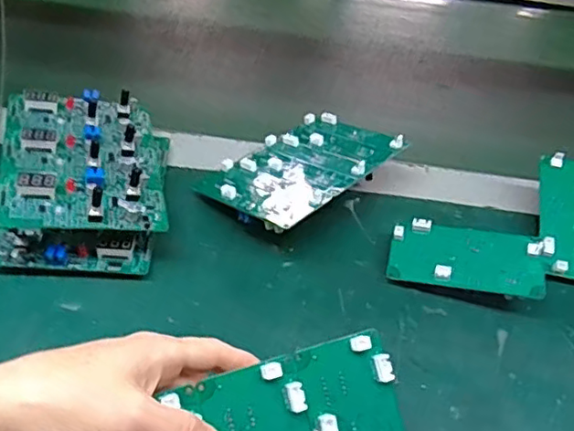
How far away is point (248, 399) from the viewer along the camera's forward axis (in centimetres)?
27.8

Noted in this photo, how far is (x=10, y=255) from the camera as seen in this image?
382mm

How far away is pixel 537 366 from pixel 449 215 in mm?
137

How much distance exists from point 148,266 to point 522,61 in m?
0.520

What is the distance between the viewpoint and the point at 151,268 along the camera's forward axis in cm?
40.1

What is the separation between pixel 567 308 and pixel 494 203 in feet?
0.353

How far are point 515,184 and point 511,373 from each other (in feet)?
0.623

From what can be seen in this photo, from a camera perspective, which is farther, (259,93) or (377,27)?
(377,27)

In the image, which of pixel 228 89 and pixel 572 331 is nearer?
pixel 572 331

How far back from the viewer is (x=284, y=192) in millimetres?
431

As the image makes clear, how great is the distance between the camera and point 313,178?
442 millimetres

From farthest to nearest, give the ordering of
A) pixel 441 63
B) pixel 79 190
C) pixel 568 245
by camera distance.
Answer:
pixel 441 63 > pixel 568 245 > pixel 79 190

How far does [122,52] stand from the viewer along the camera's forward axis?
60.2cm

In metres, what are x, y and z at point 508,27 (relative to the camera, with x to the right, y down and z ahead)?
(0.278, -0.235, 0.739)

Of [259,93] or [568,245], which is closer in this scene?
[568,245]

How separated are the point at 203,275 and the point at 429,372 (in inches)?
6.36

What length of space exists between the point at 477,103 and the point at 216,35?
29.6 centimetres

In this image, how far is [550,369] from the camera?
0.382 m

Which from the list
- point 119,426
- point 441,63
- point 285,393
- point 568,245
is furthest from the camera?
point 441,63

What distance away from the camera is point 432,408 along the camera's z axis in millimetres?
356

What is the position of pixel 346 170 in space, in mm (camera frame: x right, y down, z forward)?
(45, -34, 445)

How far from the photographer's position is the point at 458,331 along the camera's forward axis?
397mm

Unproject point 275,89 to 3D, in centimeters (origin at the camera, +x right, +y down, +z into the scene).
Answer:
(-1.2, -12.7, 59.5)
